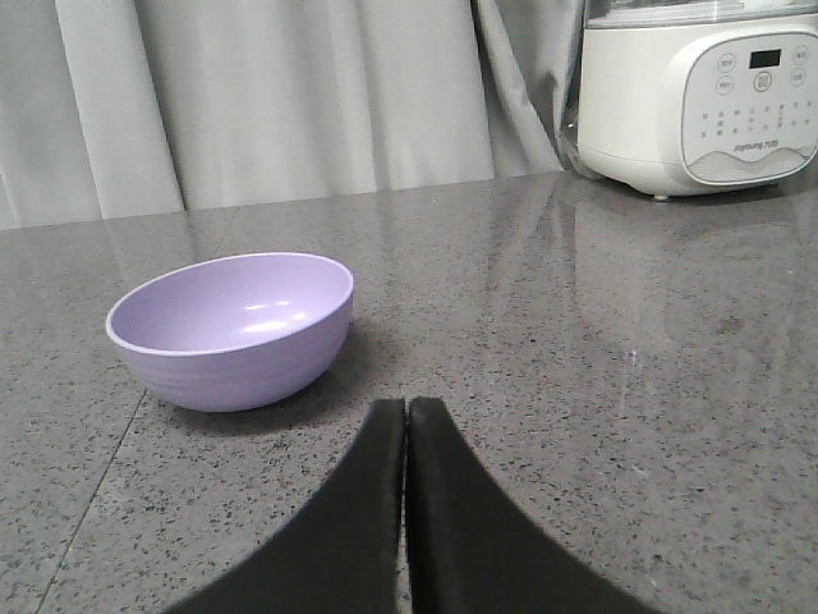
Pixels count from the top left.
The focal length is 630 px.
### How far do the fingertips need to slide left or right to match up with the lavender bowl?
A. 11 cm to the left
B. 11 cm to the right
A

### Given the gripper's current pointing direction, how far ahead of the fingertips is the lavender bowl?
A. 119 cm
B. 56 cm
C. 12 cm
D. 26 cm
D

